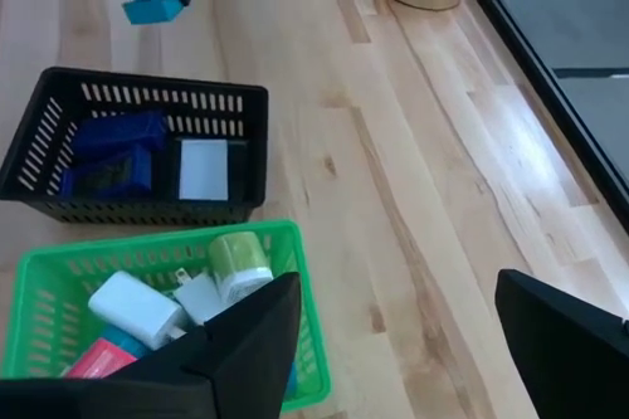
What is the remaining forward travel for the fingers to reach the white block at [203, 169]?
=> 21.5 centimeters
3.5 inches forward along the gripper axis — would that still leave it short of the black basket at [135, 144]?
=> Yes
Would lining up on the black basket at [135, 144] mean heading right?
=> No
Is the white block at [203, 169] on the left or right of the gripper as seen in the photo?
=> Left
